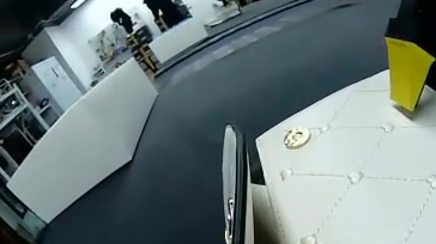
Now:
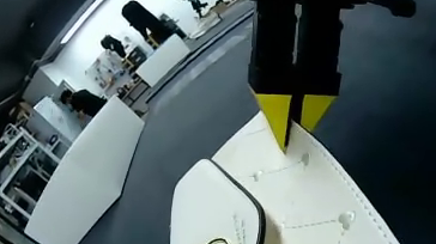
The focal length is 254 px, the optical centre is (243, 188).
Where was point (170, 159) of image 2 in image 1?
[202, 127]
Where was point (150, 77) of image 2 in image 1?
[161, 53]
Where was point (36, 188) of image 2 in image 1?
[17, 149]
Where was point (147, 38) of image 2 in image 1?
[158, 19]
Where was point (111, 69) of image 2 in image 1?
[115, 44]
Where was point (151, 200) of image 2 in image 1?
[178, 166]
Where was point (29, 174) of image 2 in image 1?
[13, 133]
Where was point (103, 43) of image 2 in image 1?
[113, 15]
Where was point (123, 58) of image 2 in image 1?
[130, 34]
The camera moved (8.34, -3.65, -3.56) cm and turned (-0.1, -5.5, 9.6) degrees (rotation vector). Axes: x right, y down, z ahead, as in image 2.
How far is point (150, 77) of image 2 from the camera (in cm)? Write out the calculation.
Same point in image 1: (161, 53)
Lens distortion: too large to triangulate
Depth by eye ≈ 140.2 cm
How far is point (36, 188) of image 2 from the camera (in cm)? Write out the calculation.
Same point in image 1: (17, 149)
Lens distortion: too large to triangulate
Depth by eye ≈ 304.8 cm
